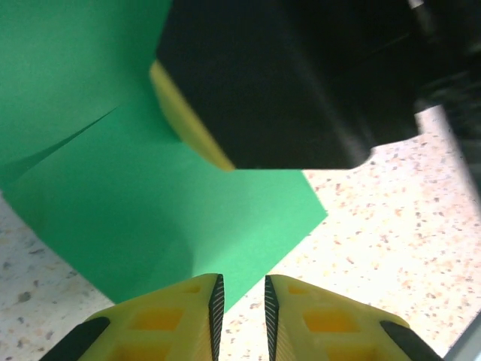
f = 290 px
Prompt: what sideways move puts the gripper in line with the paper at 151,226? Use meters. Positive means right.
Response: -0.035

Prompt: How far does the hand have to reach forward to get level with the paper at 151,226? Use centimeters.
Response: 2.2

